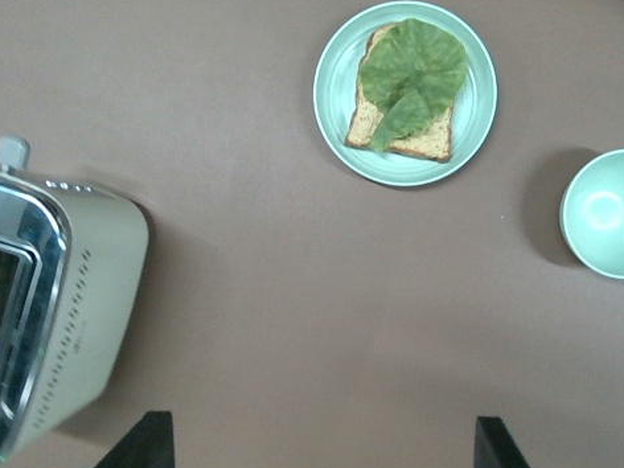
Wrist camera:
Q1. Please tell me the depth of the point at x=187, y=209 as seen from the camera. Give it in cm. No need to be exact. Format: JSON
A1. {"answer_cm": 60}

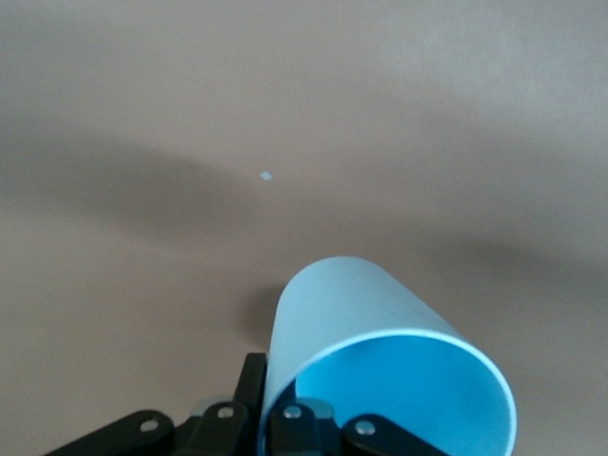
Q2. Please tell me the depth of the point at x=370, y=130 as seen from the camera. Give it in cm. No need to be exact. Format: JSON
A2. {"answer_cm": 35}

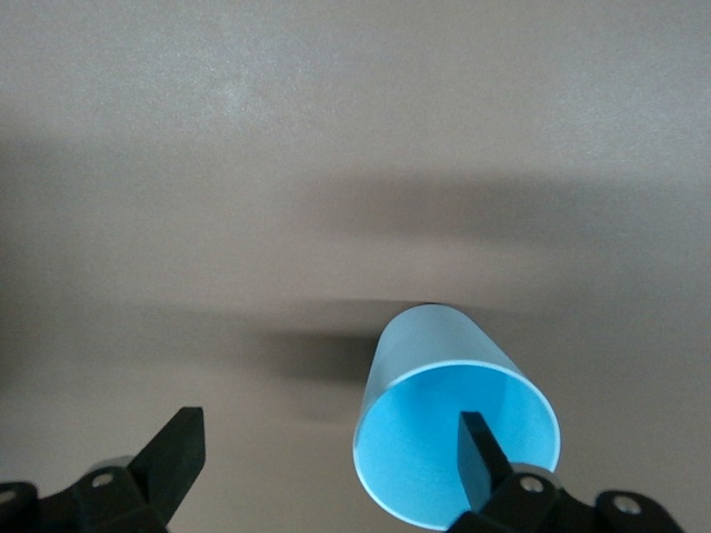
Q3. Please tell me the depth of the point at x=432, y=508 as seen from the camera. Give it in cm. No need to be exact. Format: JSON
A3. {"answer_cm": 18}

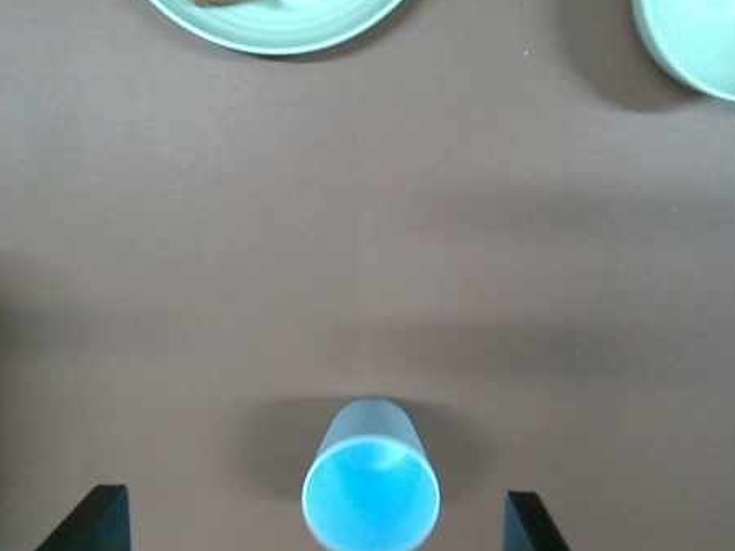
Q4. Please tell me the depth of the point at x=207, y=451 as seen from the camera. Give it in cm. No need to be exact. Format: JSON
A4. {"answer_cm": 44}

